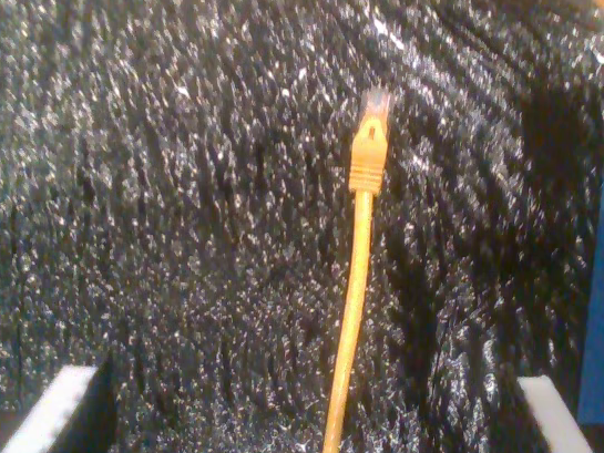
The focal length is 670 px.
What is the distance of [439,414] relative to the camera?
0.819 feet

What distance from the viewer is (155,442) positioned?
0.25 meters

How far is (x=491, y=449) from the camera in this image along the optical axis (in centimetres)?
25.1

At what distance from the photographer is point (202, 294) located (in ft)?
0.81

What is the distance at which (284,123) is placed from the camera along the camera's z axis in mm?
244

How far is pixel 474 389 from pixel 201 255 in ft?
0.37

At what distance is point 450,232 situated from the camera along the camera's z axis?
0.25 m

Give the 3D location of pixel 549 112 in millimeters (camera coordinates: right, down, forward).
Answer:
(91, -42, 248)

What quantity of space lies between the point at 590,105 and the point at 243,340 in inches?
6.06

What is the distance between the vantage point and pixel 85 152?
0.24 metres

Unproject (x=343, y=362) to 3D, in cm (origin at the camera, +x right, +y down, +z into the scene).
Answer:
(1.5, 5.0, 24.8)

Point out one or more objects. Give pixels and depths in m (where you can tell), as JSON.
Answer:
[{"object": "cable", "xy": [349, 318]}, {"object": "fragile plug", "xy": [371, 106], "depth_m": 0.244}]

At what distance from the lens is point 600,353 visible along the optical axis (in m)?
0.26

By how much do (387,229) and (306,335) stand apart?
4.9 centimetres

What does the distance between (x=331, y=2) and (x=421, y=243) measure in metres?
0.09
